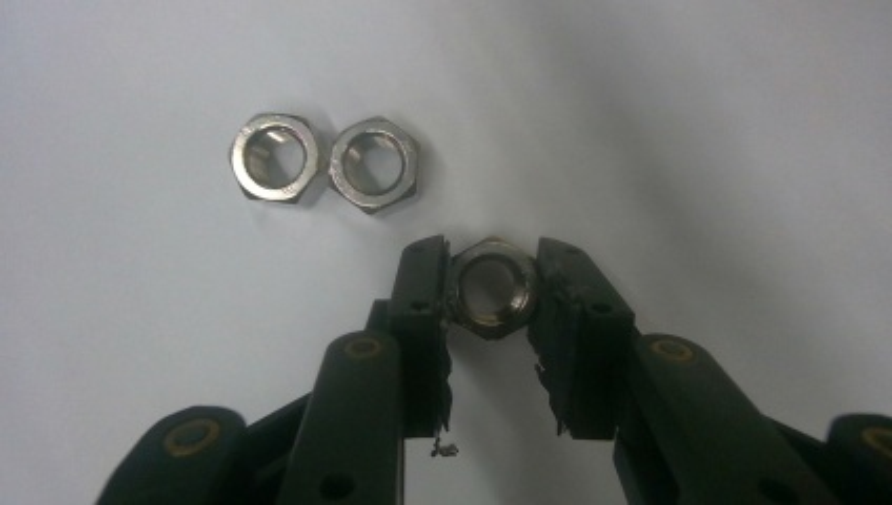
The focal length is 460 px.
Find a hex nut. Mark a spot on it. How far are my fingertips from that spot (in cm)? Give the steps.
Where the fingertips would meet: at (481, 278), depth ≈ 11.2 cm
Hex nut: at (499, 322), depth ≈ 9.4 cm
Ahead = object depth - fingertip depth = 9.4 - 11.2 = -1.8 cm
Right of the fingertips ≈ 0.2 cm
Down from the fingertips ≈ 0.8 cm
Straight-line distance = sqrt(ahead^2 + right^2 + down^2) = sqrt((-1.8)^2 + 0.2^2 + 0.8^2) = 2.0 cm
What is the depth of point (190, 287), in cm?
11.9
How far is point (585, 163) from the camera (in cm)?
11.9
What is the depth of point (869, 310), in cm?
11.8
